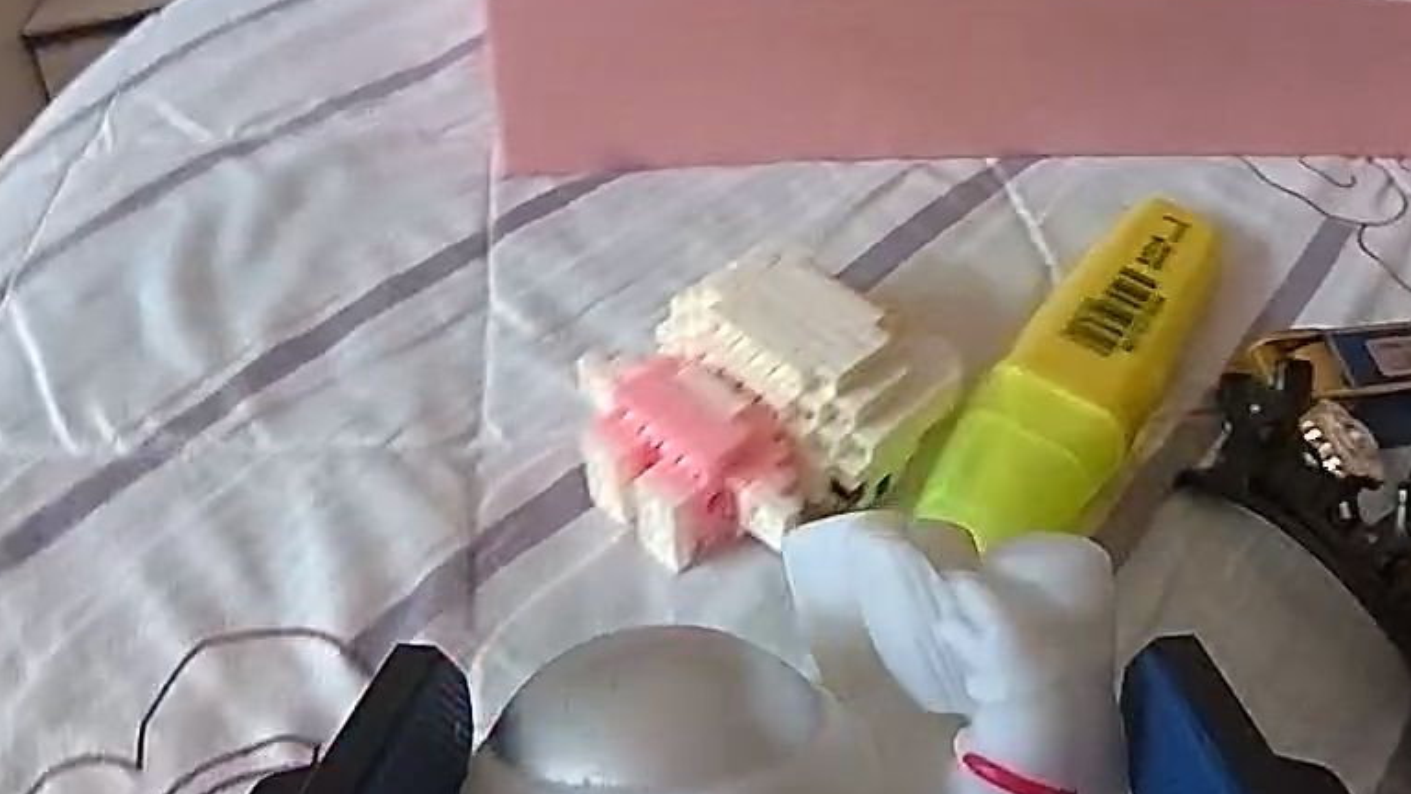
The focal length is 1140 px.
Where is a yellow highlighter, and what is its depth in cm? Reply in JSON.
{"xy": [1088, 370], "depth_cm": 17.5}
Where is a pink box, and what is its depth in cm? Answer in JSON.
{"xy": [1033, 67], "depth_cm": 23.2}
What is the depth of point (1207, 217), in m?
0.23
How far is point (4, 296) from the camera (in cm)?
19.5
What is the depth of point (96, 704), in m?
0.13
